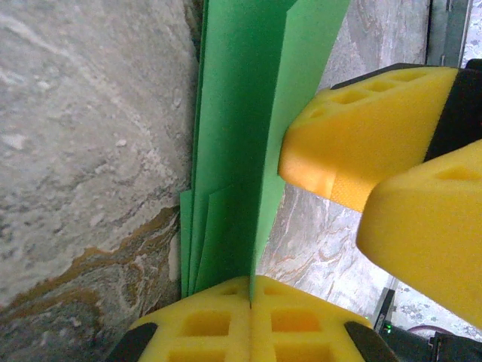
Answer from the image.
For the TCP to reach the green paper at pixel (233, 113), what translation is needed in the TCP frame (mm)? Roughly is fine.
4 mm to the left, 54 mm up, 9 mm forward
